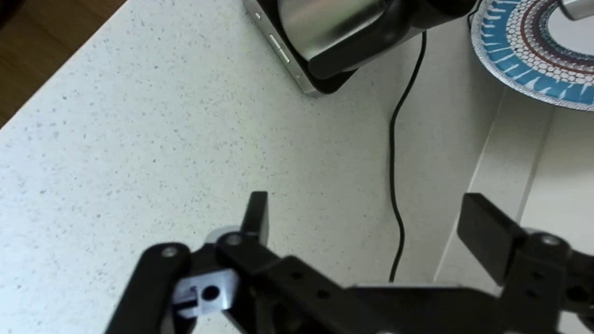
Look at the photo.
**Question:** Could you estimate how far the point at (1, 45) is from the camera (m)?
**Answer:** Somewhere near 1.002 m.

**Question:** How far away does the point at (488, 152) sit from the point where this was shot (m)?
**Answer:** 0.746 m.

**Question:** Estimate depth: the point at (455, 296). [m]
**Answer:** The depth is 0.092 m.

